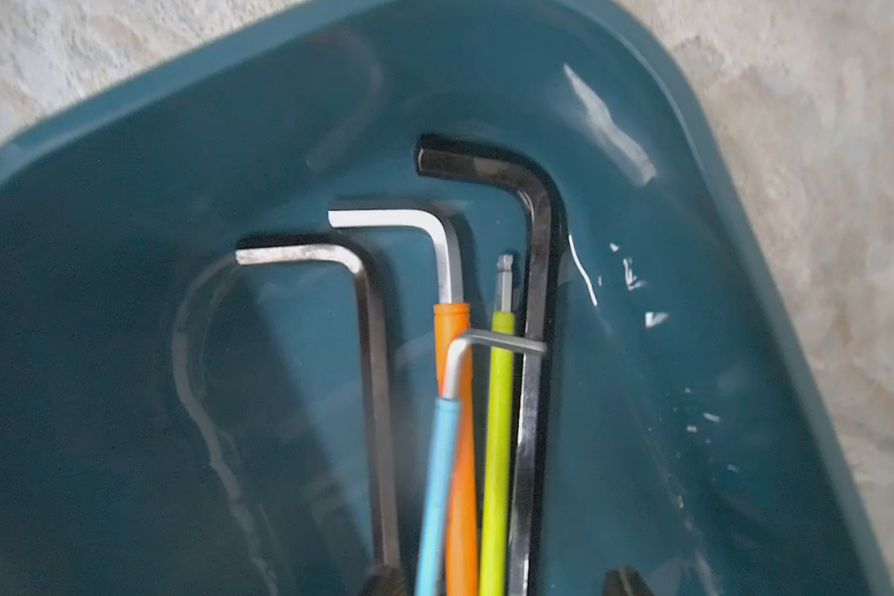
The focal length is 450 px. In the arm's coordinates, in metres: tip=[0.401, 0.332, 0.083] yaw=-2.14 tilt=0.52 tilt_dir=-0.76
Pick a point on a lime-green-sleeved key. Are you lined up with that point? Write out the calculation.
Lime-green-sleeved key: pixel (496, 459)
Where the gripper would land: (488, 499)
Error right in the picture ~ 0.003 m
Error up in the picture ~ 0.012 m
Picture right, in the arm's axes = (cos(yaw), sin(yaw)) = (cos(-2.14), sin(-2.14)) = (-0.539, -0.842)
Picture up, in the arm's axes = (-sin(yaw), cos(yaw)) = (0.842, -0.539)
Move = error right * picture right + error up * picture up = 0.003 * (-0.539, -0.842) + 0.012 * (0.842, -0.539) = (0.008, -0.009) m
Goal = tip + move = (0.401, 0.332) + (0.008, -0.009) = (0.409, 0.323) m
Distance to move = sqrt(0.008**2 + (-0.009)**2) = 0.012 m
Lined up (within 0.02 m)? 0.012 < 0.02, so yes
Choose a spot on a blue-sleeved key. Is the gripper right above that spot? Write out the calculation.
Blue-sleeved key: pixel (433, 493)
Where the gripper would land: (488, 499)
Error right in the picture ~ -0.017 m
Error up in the picture ~ 0.002 m
Picture right, in the arm's axes = (cos(yaw), sin(yaw)) = (cos(-2.14), sin(-2.14)) = (-0.539, -0.842)
Picture up, in the arm's axes = (-sin(yaw), cos(yaw)) = (0.842, -0.539)
Move = error right * picture right + error up * picture up = -0.017 * (-0.539, -0.842) + 0.002 * (0.842, -0.539) = (0.011, 0.013) m
Goal = tip + move = (0.401, 0.332) + (0.011, 0.013) = (0.412, 0.345) m
Distance to move = sqrt(0.011**2 + 0.013**2) = 0.017 m
Lined up (within 0.02 m)? 0.017 < 0.02, so yes
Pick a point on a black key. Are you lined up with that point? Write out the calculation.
Black key: pixel (534, 390)
Where the gripper would land: (488, 499)
Error right in the picture ~ 0.015 m
Error up in the picture ~ 0.032 m
Picture right, in the arm's axes = (cos(yaw), sin(yaw)) = (cos(-2.14), sin(-2.14)) = (-0.539, -0.842)
Picture up, in the arm's axes = (-sin(yaw), cos(yaw)) = (0.842, -0.539)
Move = error right * picture right + error up * picture up = 0.015 * (-0.539, -0.842) + 0.032 * (0.842, -0.539) = (0.019, -0.030) m
Goal = tip + move = (0.401, 0.332) + (0.019, -0.030) = (0.420, 0.302) m
Distance to move = sqrt(0.019**2 + (-0.030)**2) = 0.036 m
Lined up (within 0.02 m)? 0.036 >= 0.02, so no
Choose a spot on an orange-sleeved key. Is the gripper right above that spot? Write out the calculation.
Orange-sleeved key: pixel (462, 531)
Where the gripper would land: (488, 499)
Error right in the picture ~ -0.008 m
Error up in the picture ~ -0.010 m
Picture right, in the arm's axes = (cos(yaw), sin(yaw)) = (cos(-2.14), sin(-2.14)) = (-0.539, -0.842)
Picture up, in the arm's axes = (-sin(yaw), cos(yaw)) = (0.842, -0.539)
Move = error right * picture right + error up * picture up = -0.008 * (-0.539, -0.842) + (-0.010) * (0.842, -0.539) = (-0.004, 0.012) m
Goal = tip + move = (0.401, 0.332) + (-0.004, 0.012) = (0.397, 0.344) m
Distance to move = sqrt((-0.004)**2 + 0.012**2) = 0.013 m
Lined up (within 0.02 m)? 0.013 < 0.02, so yes
